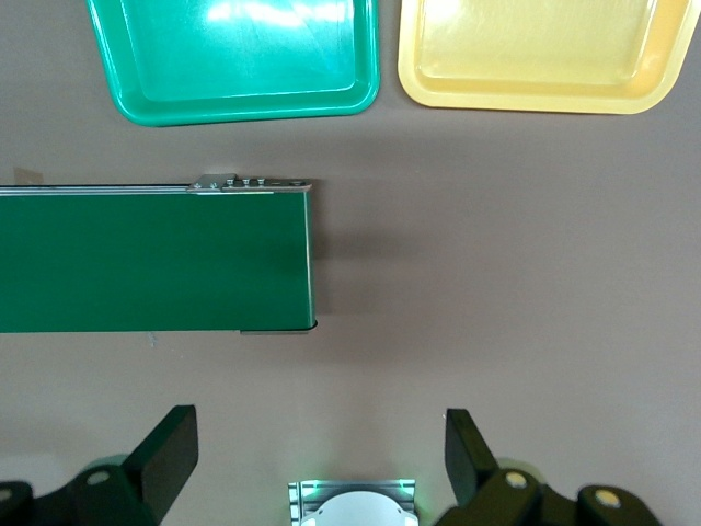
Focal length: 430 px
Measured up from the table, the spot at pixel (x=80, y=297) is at 0.073 m.
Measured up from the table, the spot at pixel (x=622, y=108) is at 0.022 m.
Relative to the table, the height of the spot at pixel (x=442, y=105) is 0.022 m.
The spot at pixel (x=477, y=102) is 0.020 m above the table.
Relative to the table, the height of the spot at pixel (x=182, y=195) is 0.069 m.
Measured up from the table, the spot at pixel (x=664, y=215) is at 0.000 m.
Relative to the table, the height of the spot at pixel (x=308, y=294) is 0.066 m.
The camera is 0.452 m above the table.
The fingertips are 0.329 m off the table.
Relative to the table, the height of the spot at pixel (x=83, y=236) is 0.070 m.
